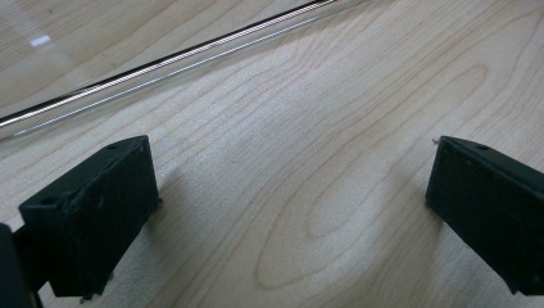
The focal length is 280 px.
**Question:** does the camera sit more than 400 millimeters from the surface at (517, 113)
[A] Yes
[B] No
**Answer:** [B]

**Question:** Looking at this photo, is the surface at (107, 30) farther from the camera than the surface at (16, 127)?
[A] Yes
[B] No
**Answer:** [A]

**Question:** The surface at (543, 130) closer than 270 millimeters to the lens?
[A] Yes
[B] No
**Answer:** [A]

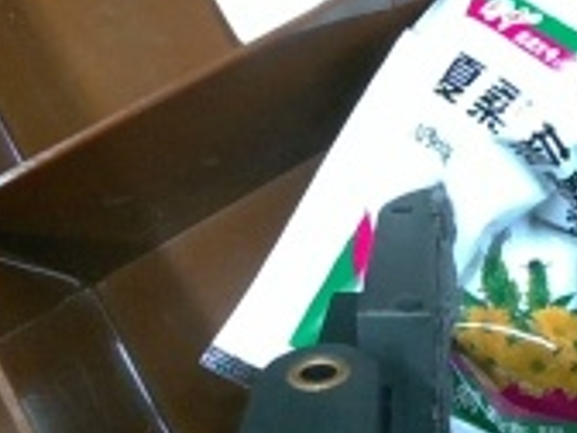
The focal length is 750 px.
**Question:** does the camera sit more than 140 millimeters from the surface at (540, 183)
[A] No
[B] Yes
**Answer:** [A]

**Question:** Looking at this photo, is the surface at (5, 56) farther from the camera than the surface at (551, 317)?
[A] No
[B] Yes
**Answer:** [B]

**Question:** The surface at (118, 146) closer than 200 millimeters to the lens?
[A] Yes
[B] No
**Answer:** [A]

